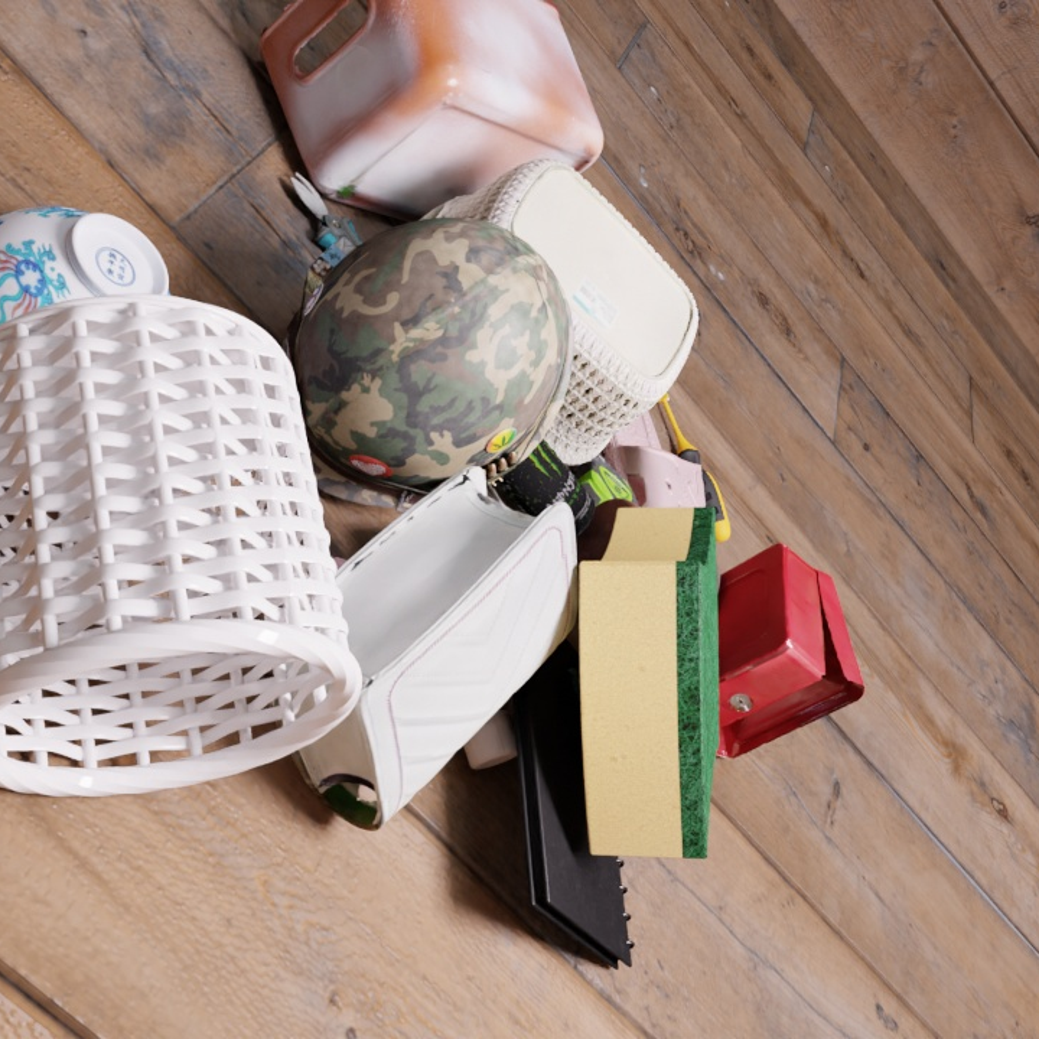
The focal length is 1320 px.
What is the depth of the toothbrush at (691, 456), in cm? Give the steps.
Opposite edges: (661, 399), (730, 537)
True span across the view: about 15.8 cm
Span in pixels = sqrt((730 - 661)^2 + (537 - 399)^2) = 154 px
Depth = focal length * true span / span in pixels = 1320 * 15.8 / 154 = 135.4 cm
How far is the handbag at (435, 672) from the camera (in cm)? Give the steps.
Opposite edges: (566, 504), (302, 771)
True span across the view: about 22.9 cm
Span in pixels = sqrt((566 - 302)^2 + (771 - 504)^2) = 375 px
Depth = focal length * true span / span in pixels = 1320 * 22.9 / 375 = 80.6 cm
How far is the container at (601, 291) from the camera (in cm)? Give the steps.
Opposite edges: (512, 170), (644, 413)
True span across the view: about 23.0 cm
Span in pixels = sqrt((644 - 512)^2 + (413 - 170)^2) = 277 px
Depth = focal length * true span / span in pixels = 1320 * 23.0 / 277 = 109.6 cm
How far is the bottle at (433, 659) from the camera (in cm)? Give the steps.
Opposite edges: (411, 527), (410, 797)
True span across the view: about 18.9 cm
Span in pixels = sqrt((411 - 410)^2 + (797 - 527)^2) = 270 px
Depth = focal length * true span / span in pixels = 1320 * 18.9 / 270 = 92.4 cm
